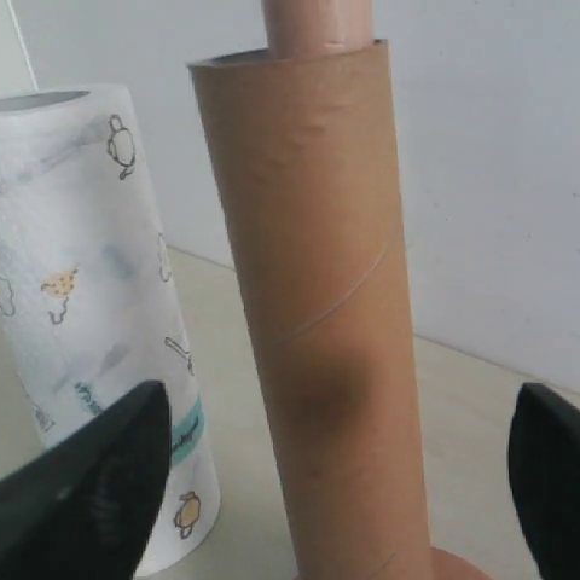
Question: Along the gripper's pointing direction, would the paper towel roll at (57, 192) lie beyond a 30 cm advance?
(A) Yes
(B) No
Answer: B

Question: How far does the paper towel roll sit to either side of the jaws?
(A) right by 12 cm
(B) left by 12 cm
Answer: B

